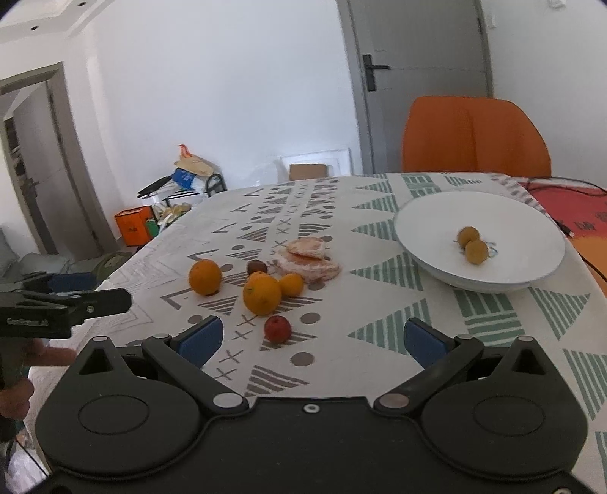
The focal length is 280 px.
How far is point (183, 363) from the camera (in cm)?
6.9
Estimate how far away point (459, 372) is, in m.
0.065
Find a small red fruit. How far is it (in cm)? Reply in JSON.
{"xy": [278, 329], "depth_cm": 23.1}
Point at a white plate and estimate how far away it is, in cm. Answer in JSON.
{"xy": [524, 227], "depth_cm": 27.5}
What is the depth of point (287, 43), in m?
1.387
